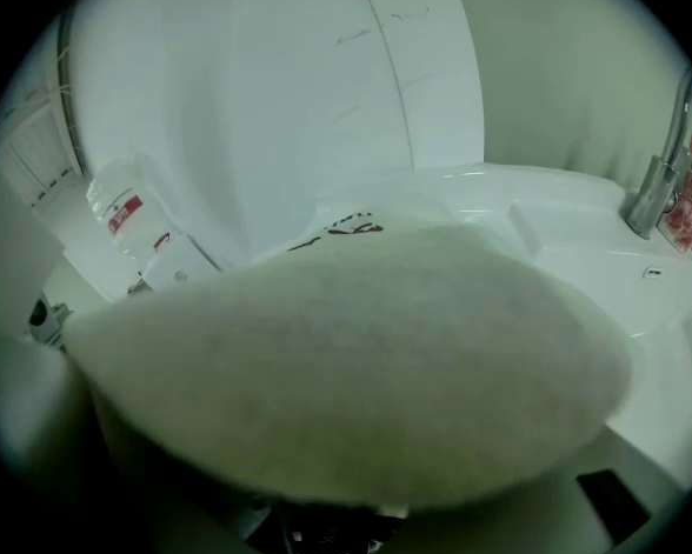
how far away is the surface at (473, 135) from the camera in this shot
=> Its depth is about 150 millimetres.
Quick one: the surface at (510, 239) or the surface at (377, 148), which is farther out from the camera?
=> Looks like the surface at (377, 148).
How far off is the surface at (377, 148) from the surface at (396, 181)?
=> About 54 millimetres, straight-line.
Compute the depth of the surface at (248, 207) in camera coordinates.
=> The camera is 403 millimetres from the surface at (248, 207).
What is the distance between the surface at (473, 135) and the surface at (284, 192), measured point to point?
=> The distance is about 333 millimetres.
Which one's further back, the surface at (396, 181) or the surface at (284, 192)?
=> I think the surface at (284, 192).
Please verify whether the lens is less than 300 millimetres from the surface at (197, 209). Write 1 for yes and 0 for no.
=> 0
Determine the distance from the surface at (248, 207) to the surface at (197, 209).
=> They're about 272 millimetres apart.
